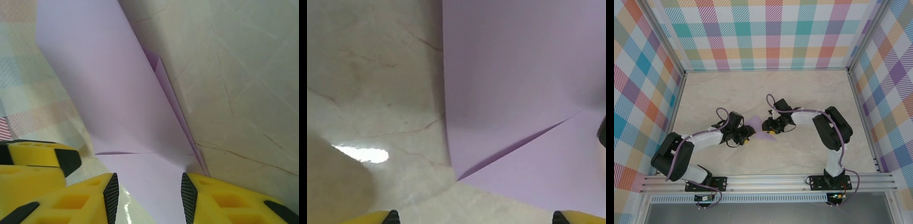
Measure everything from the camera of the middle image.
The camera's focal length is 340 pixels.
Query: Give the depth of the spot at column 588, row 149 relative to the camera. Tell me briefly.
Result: Maybe 16.1 cm.
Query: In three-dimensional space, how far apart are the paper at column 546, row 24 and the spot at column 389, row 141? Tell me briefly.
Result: approx 6.2 cm
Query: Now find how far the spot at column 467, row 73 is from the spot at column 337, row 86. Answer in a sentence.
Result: I get 3.7 cm.
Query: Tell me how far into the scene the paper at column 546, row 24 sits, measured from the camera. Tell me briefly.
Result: About 10.7 cm from the camera.
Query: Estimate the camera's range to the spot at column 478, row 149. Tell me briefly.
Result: Close to 11.5 cm.
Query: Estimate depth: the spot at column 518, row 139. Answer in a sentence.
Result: That's 12.5 cm.
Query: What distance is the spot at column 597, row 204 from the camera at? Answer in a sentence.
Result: The spot at column 597, row 204 sits about 19.8 cm away.
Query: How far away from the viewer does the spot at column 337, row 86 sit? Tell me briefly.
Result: Somewhere near 7.8 cm.
